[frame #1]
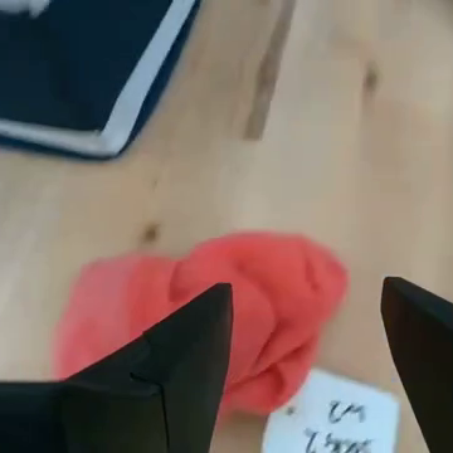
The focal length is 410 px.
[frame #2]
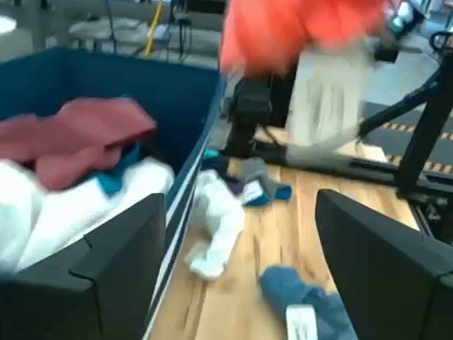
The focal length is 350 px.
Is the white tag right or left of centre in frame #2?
Right.
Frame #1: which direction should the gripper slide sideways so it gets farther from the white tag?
Left.
